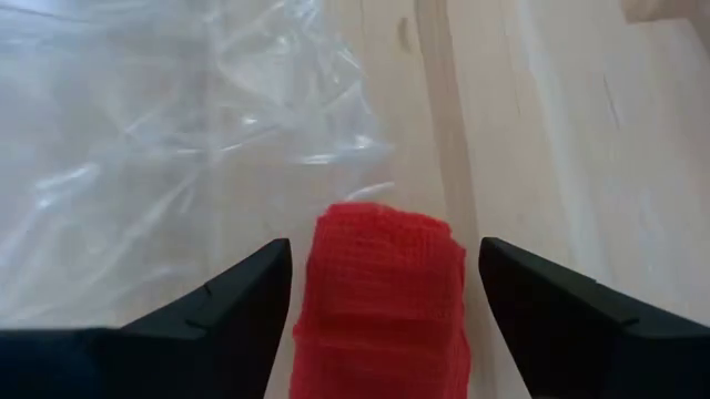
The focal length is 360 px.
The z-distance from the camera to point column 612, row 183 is 0.132 m.
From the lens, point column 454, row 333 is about 0.102 m away.
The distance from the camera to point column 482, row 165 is 0.138 m.
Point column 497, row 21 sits 0.153 m from the camera.
